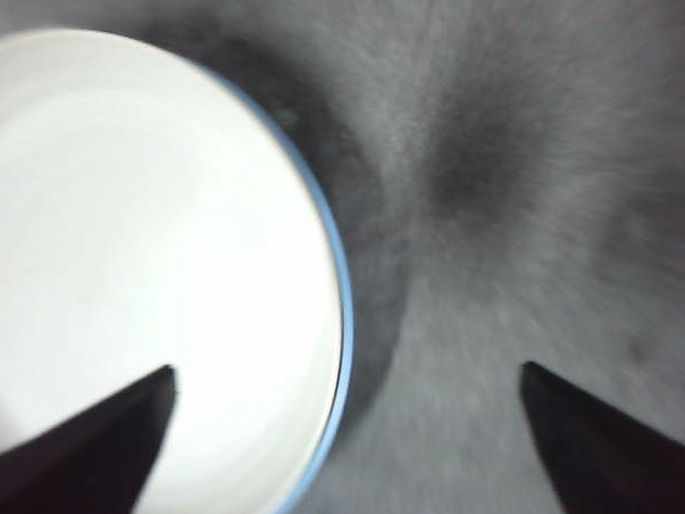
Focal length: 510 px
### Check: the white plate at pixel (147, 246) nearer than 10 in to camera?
Yep.

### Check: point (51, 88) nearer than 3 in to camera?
Nope.

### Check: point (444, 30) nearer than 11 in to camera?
Yep.

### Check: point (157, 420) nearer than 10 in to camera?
Yep.

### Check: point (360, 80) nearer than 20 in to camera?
Yep.

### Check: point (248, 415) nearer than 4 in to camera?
Nope.

